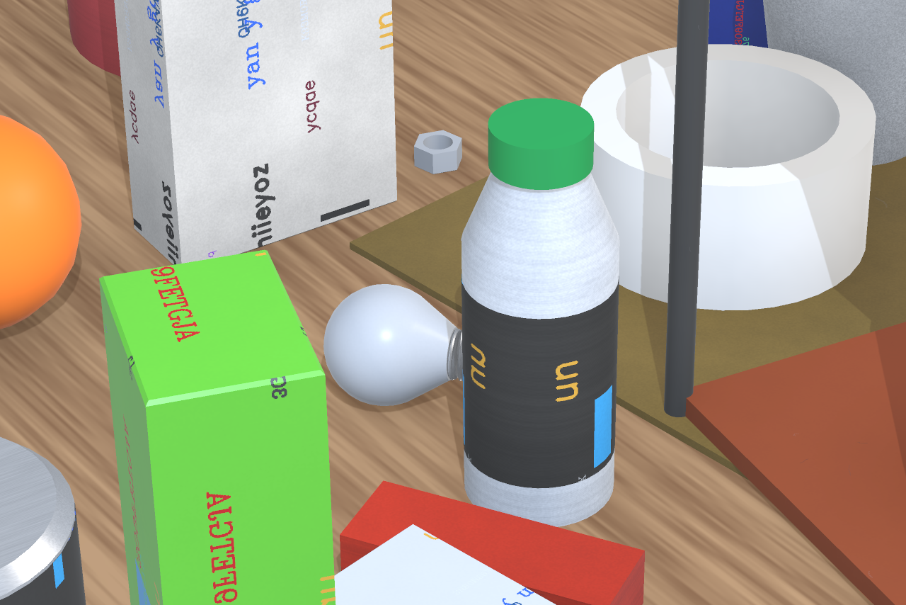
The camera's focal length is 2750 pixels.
3D dist the nut at x=438, y=151 to the bottle at x=540, y=321 = 22.6 centimeters
3D dist the bulb at x=391, y=346 to the point at x=749, y=341 = 12.6 centimeters
3D dist the point at x=466, y=444 to the point at x=437, y=190 = 18.6 centimeters
3D dist the point at x=352, y=379 to the point at x=271, y=154 = 11.7 centimeters
3D dist the point at x=539, y=88 to the point at x=345, y=379 = 23.2 centimeters
how much farther the nut at x=438, y=151 is than the bulb at x=391, y=346 = 14.5 centimeters
